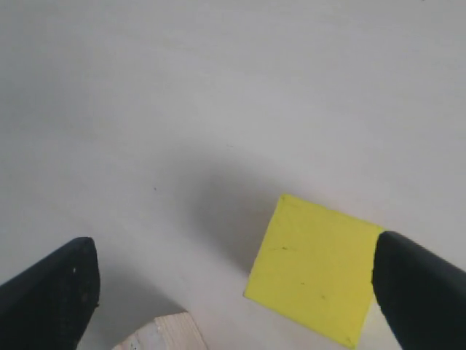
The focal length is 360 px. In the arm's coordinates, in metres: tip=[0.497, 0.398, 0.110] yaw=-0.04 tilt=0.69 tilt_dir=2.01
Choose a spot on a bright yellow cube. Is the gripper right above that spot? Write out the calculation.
Bright yellow cube: pixel (315, 278)
Going straight down, the gripper lands at: (283, 257)
Gap right in the image ≈ 0.016 m
Gap up in the image ≈ -0.009 m
Image right, in the arm's axes = (cos(yaw), sin(yaw)) = (cos(-0.04), sin(-0.04)) = (0.999, -0.040)
Image up, in the arm's axes = (-sin(yaw), cos(yaw)) = (0.040, 0.999)
Move = gap right × image right + gap up × image up = 0.016 × (0.999, -0.040) + (-0.009) × (0.040, 0.999) = (0.016, -0.010) m
New position = tip + move = (0.497, 0.398) + (0.016, -0.010) = (0.513, 0.388) m
Length of the move = √(0.016² + (-0.010)²) = 0.019 m
Lined up (within 0.02 m)? 0.019 < 0.02, so yes
